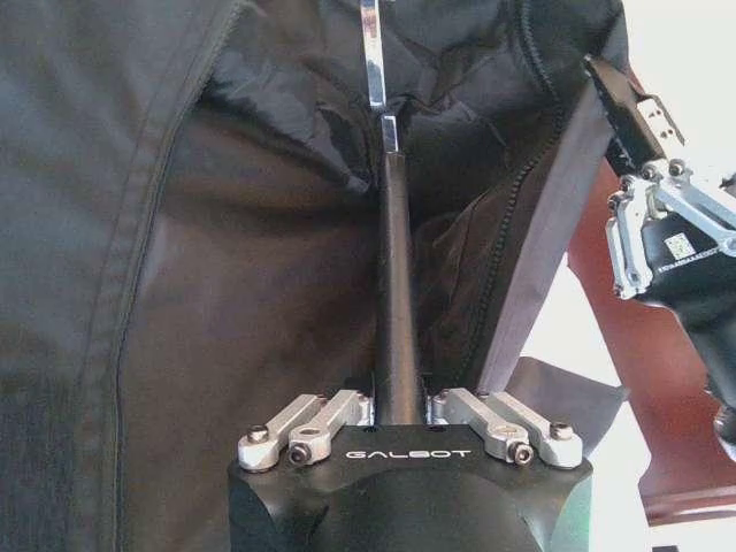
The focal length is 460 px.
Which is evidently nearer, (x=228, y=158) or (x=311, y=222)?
(x=228, y=158)

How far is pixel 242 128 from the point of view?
23.9 centimetres

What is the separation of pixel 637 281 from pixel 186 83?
0.228 m

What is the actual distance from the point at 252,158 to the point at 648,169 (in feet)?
0.621

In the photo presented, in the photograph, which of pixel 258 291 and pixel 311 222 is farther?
pixel 311 222

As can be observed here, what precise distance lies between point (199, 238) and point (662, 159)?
208mm

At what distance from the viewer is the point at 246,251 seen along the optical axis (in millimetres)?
225

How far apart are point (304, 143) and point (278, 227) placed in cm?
5.8

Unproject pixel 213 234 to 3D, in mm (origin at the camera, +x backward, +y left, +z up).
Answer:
(-210, 73, 22)

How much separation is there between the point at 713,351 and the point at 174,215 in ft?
0.798

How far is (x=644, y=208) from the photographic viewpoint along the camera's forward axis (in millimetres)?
212

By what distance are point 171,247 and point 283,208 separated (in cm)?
7.5

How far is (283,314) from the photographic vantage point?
0.771ft

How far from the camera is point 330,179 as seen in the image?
11.45 inches

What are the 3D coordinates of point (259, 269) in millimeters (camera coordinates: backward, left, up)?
(-228, 56, 6)

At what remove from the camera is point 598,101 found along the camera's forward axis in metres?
0.210

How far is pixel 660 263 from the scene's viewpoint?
0.693ft

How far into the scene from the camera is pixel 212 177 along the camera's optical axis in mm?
214

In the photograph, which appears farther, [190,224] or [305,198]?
[305,198]

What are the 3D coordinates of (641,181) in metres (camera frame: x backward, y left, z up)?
(-0.208, -0.125, 0.047)

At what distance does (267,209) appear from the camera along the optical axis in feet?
0.794
